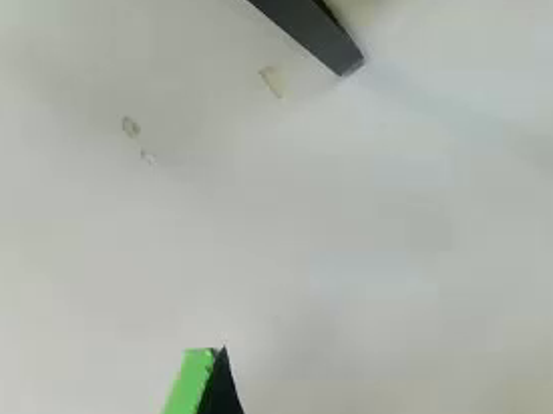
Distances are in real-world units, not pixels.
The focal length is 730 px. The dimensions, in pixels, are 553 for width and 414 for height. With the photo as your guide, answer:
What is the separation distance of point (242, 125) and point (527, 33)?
107 mm

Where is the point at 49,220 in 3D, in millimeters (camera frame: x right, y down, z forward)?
(-94, 7, 291)

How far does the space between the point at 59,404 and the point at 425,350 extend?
152 millimetres

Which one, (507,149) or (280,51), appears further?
(280,51)

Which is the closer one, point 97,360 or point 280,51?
point 280,51

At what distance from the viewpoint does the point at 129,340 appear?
0.28 m

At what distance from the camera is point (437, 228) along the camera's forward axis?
0.792 feet

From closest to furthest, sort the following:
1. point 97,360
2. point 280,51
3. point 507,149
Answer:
point 507,149, point 280,51, point 97,360

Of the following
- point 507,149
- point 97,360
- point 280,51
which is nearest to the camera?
point 507,149

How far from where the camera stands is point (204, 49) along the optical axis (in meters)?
0.27

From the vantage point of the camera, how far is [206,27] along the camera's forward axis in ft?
0.89

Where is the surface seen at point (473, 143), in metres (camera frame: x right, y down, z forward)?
(0.066, -0.021, 0.238)

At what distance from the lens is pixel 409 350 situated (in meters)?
0.24

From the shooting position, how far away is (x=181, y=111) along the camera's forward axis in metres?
0.27

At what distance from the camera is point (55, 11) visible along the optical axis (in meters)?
0.29

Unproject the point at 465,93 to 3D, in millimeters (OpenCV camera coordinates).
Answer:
(64, -38, 239)

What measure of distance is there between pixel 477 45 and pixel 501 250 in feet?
0.23

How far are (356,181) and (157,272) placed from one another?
0.08m

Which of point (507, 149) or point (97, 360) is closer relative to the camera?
point (507, 149)

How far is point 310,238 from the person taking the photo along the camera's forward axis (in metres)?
0.26

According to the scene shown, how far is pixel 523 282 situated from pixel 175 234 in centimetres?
12.7

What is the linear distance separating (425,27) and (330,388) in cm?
13.1

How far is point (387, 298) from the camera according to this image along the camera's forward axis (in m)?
0.25
